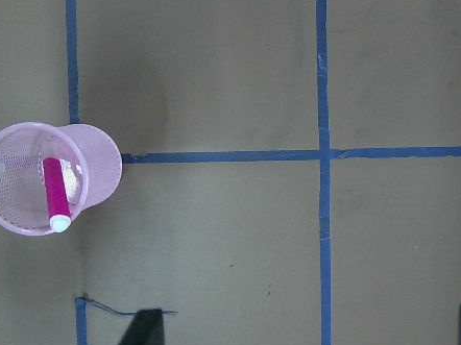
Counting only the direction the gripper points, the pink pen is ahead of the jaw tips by 23.8 centimetres.
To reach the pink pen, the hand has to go left.
